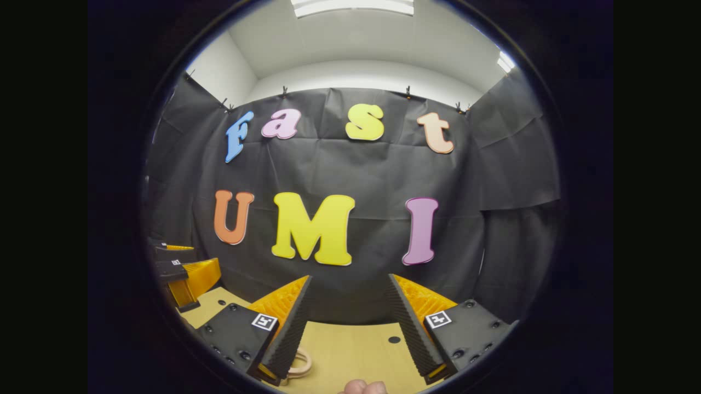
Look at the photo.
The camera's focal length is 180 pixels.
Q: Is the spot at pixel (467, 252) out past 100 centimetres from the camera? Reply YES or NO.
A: NO.
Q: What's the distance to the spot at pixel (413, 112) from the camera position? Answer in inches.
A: The spot at pixel (413, 112) sits about 31.8 inches away.
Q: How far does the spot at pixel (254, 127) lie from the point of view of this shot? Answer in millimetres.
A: 853 millimetres.
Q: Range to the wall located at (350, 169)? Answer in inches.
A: Roughly 30.1 inches from the viewpoint.
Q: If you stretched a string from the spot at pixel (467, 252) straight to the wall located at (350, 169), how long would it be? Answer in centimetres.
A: Straight line: 73.4 centimetres.
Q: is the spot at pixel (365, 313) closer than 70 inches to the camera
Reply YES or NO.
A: YES.
